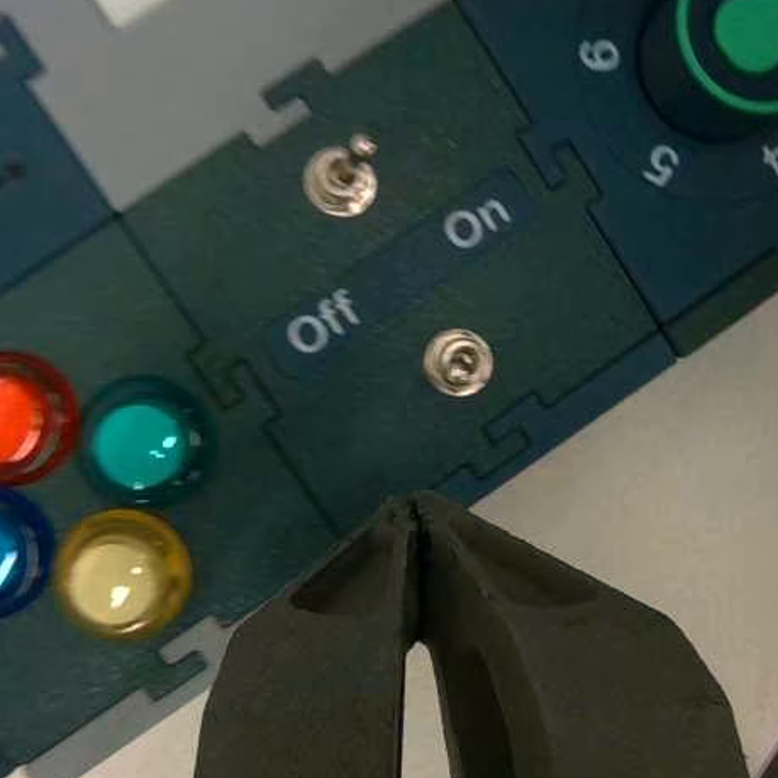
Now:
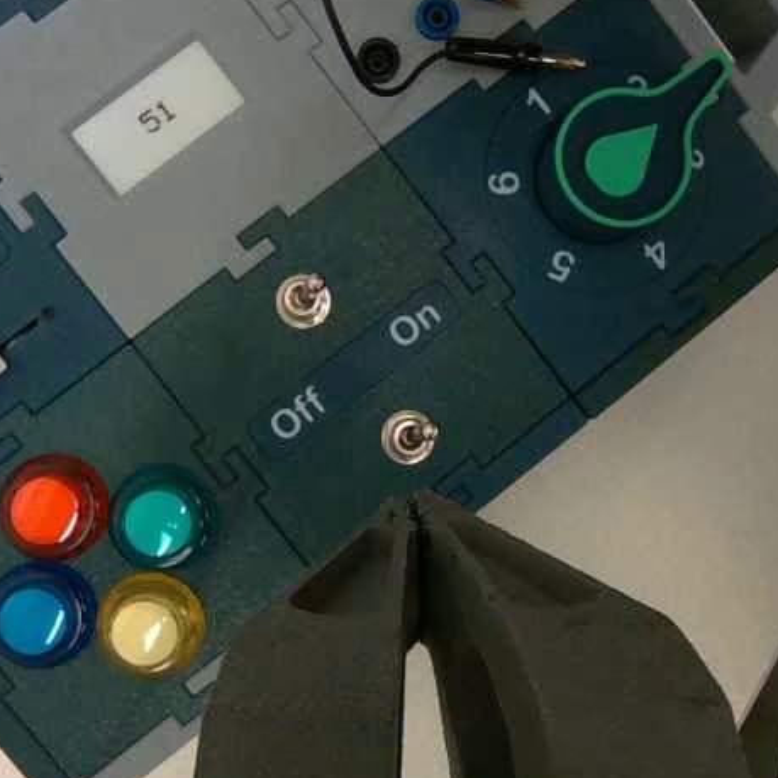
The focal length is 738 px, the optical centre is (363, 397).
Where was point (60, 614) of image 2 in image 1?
[8, 553]
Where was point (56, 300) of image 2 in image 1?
[27, 155]
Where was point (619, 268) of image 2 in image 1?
[731, 175]
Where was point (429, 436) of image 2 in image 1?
[485, 363]
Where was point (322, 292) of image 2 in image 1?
[365, 172]
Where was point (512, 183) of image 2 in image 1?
[610, 57]
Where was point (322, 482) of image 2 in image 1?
[348, 411]
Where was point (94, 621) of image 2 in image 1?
[51, 565]
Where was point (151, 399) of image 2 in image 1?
[140, 291]
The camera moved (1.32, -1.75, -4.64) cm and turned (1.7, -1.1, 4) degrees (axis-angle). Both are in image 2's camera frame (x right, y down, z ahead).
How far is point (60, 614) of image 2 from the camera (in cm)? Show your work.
Same point in image 1: (8, 553)
Lens distortion: small
With the camera's turn undone = (8, 553) rotated by (-1.7, 1.1, -4) degrees = (35, 598)
Disparity in x = 35 - 60 = -25 px
Pixels from centre = 35 - 363 = -328 px
Depth = (focal length · move right - pixels from centre · move ahead) / disparity = (738 · 1.32 - (-328) · (-4.64)) / (-25) = (974.16 - 1521.92) / (-25) = -547.76 / (-25) = 21.9 cm
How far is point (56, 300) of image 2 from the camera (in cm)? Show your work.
Same point in image 1: (27, 155)
Lens distortion: small
With the camera's turn undone = (27, 155) rotated by (-1.7, 1.1, -4) degrees = (32, 204)
Disparity in y = 204 - 300 = -96 px
Pixels from centre = 204 - 397 = -193 px
Depth = (focal length · move down - pixels from centre · move ahead) / disparity = (738 · (-1.75) - (-193) · (-4.64)) / (-96) = (-1291.5 - 895.52) / (-96) = -2187.02 / (-96) = 22.8 cm
